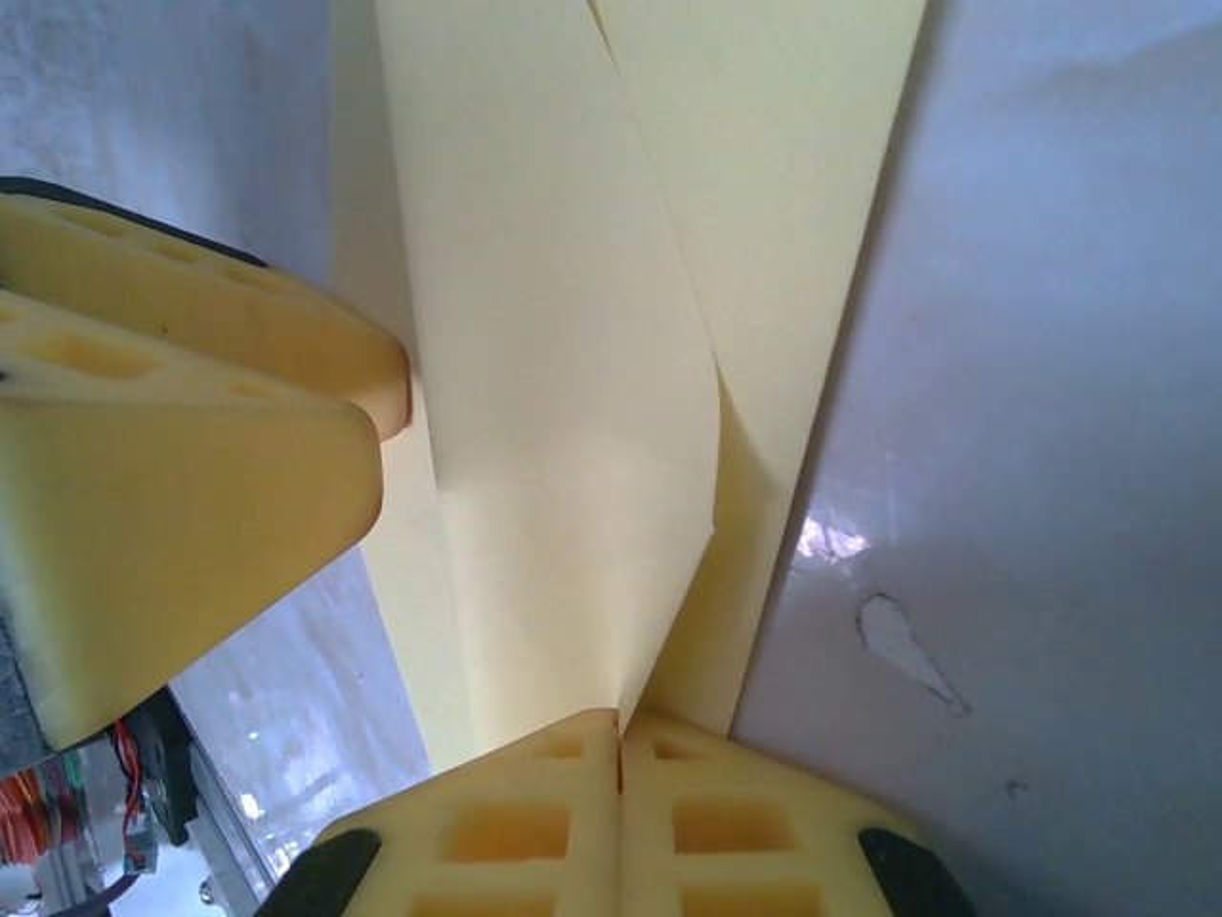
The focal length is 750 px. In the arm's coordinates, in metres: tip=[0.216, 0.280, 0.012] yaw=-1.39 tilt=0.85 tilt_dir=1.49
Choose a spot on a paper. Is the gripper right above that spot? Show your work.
Paper: pixel (566, 363)
Going straight down, the gripper lands at: (634, 740)
Offset right in the picture ≈ -0.012 m
Offset up in the picture ≈ 0.047 m
Picture right, in the arm's axes = (cos(yaw), sin(yaw)) = (cos(-1.39), sin(-1.39)) = (0.180, -0.984)
Picture up, in the arm's axes = (-sin(yaw), cos(yaw)) = (0.984, 0.180)
Move = offset right · picture right + offset up · picture up = -0.012 · (0.180, -0.984) + 0.047 · (0.984, 0.180) = (0.044, 0.020) m
Goal = tip + move = (0.216, 0.280) + (0.044, 0.020) = (0.260, 0.300) m
Distance to move = √(0.044² + 0.020²) = 0.048 m
Lined up (within 0.02 m)? 0.048 ≥ 0.02, so no
